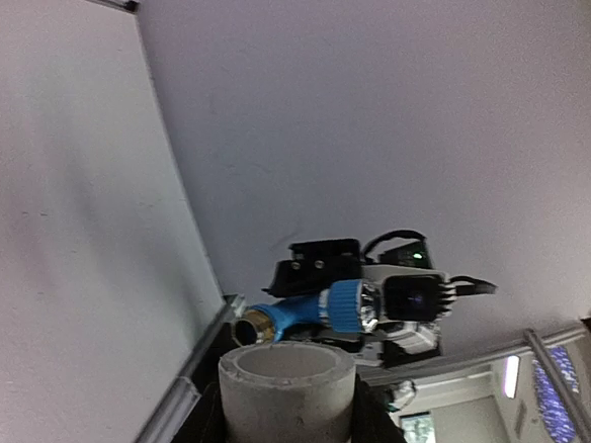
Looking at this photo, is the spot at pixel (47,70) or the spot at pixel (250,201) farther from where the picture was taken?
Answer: The spot at pixel (250,201)
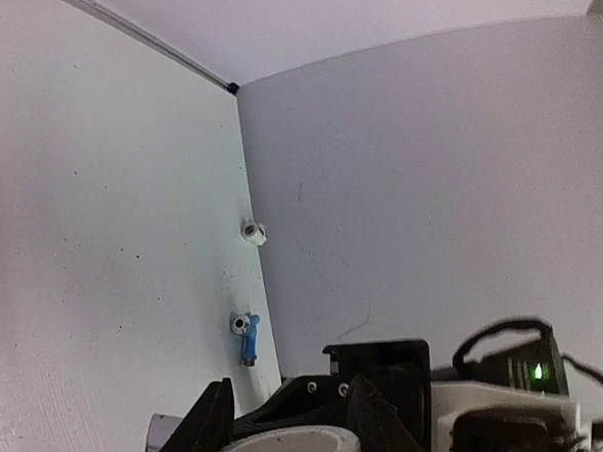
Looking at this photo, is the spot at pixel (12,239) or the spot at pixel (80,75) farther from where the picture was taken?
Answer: The spot at pixel (80,75)
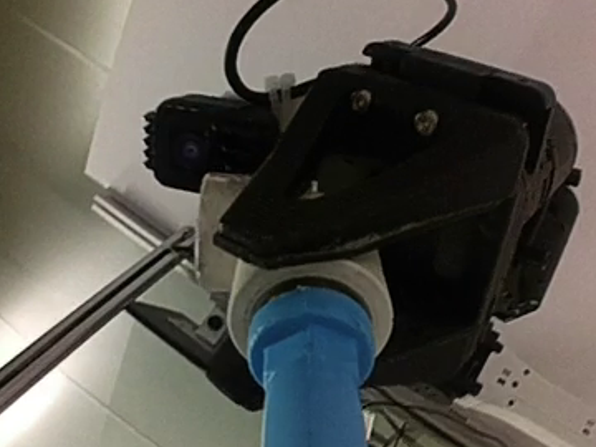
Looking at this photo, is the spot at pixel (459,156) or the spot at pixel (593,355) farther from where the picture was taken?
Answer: The spot at pixel (593,355)
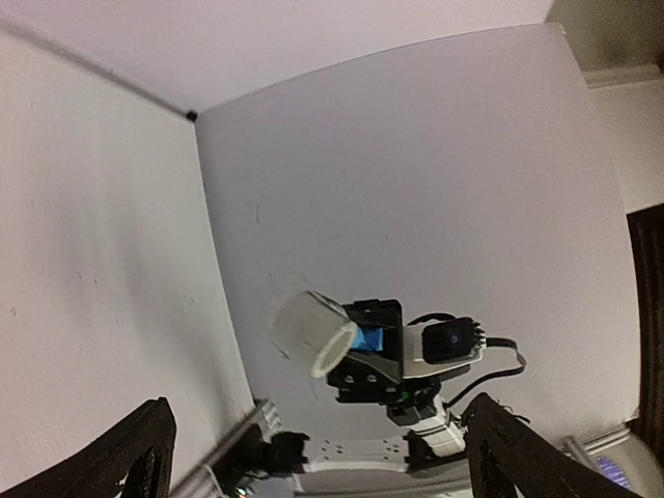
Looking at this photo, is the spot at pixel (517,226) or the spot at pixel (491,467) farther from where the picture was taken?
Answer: The spot at pixel (517,226)
